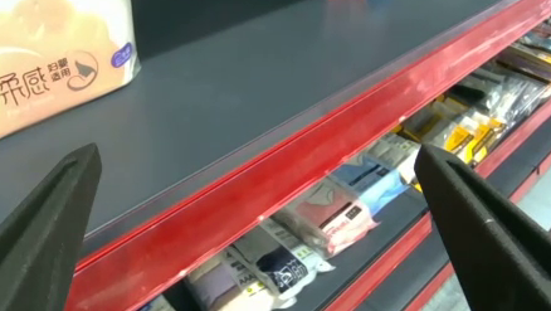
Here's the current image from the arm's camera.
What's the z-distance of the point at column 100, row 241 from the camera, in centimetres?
19.8 centimetres

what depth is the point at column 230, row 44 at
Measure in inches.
14.2 inches

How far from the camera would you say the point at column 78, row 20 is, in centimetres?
24.5 centimetres

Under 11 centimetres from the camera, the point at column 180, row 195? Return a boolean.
false

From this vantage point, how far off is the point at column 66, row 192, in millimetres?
95 millimetres

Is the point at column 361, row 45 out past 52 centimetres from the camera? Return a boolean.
false

